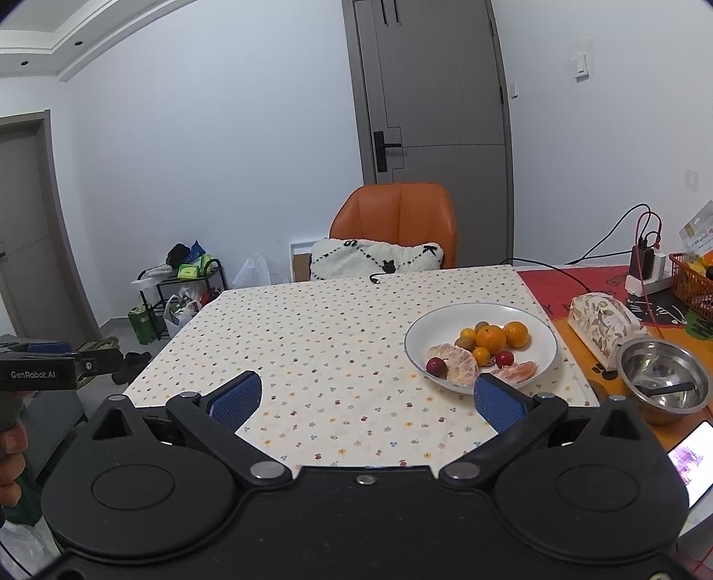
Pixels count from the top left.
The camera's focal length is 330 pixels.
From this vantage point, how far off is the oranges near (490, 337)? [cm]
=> 42 centimetres.
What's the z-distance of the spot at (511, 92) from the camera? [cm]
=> 151 centimetres.
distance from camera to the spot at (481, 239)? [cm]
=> 197 centimetres.
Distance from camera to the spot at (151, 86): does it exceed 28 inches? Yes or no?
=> Yes.
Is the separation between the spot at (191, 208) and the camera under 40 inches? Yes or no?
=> No.
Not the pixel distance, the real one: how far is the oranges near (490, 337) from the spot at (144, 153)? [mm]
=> 2442 millimetres.
